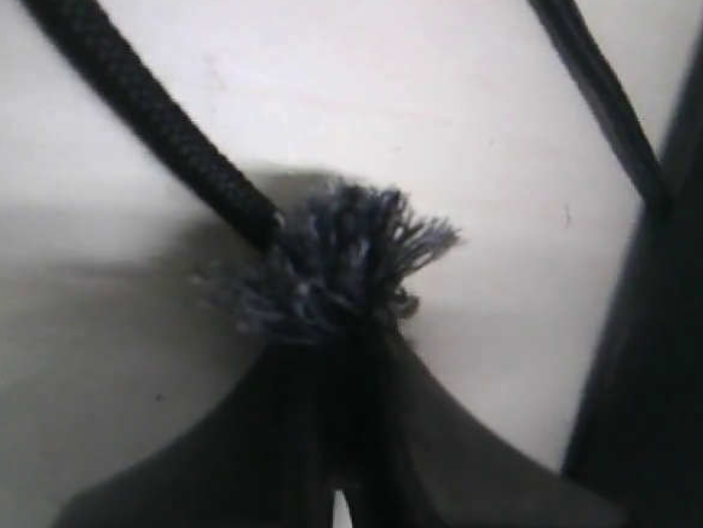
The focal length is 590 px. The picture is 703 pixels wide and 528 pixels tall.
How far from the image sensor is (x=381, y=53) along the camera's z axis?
0.386ft

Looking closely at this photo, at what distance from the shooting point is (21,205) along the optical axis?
8.8 centimetres

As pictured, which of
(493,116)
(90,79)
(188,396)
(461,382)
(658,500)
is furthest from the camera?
(658,500)

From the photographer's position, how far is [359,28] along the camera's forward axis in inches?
4.44

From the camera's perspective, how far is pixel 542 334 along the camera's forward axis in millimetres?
183

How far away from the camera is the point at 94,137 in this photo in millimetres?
91

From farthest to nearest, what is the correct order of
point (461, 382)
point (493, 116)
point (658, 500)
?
point (658, 500) → point (461, 382) → point (493, 116)

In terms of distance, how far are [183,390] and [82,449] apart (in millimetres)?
19

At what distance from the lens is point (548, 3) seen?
0.139 meters

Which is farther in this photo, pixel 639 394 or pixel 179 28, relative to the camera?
pixel 639 394

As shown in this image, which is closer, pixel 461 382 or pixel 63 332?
pixel 63 332

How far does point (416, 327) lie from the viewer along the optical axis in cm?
14.9

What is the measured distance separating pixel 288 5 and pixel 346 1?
13 mm

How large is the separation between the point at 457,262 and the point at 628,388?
0.314 ft

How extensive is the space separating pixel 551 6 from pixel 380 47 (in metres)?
0.050

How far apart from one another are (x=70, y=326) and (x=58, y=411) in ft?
0.049

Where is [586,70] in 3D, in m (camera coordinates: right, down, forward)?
(0.061, -0.051, 0.155)

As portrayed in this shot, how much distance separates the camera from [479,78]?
0.446 feet

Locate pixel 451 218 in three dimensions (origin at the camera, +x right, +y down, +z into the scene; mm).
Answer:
(24, -11, 144)

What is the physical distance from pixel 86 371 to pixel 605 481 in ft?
0.591

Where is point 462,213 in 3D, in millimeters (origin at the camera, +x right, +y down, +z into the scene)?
(27, -12, 146)

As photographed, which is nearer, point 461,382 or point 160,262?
point 160,262

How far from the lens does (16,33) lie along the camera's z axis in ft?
0.264
